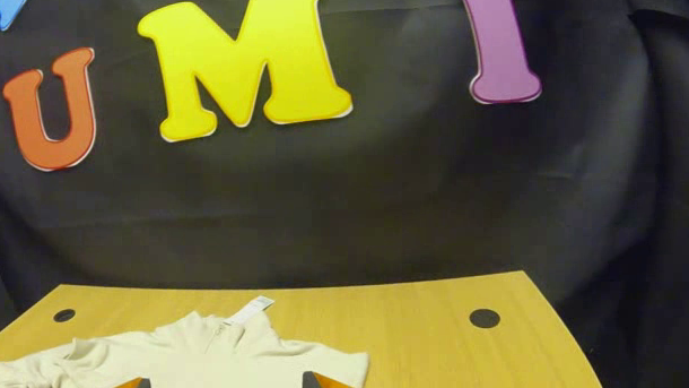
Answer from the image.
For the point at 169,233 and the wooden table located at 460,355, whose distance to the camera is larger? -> point at 169,233
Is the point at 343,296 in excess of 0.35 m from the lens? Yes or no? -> yes
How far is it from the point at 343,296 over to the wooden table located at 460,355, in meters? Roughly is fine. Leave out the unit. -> 0.27
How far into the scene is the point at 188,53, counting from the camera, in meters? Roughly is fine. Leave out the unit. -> 0.58
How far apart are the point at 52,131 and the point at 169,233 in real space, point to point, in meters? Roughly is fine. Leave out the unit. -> 0.39
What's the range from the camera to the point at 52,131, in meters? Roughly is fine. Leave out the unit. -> 0.60
